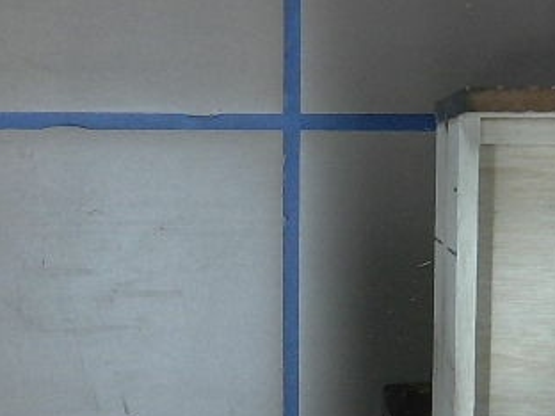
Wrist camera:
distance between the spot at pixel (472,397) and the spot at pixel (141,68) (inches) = 10.6
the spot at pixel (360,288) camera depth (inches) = 19.7
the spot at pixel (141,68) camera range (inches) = 19.2
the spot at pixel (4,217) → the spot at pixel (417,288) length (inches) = 9.8
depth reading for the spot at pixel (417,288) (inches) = 19.7
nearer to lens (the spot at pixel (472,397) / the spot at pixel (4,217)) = spot at pixel (472,397)
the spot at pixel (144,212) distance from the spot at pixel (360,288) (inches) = 5.4
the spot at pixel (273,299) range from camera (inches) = 19.9
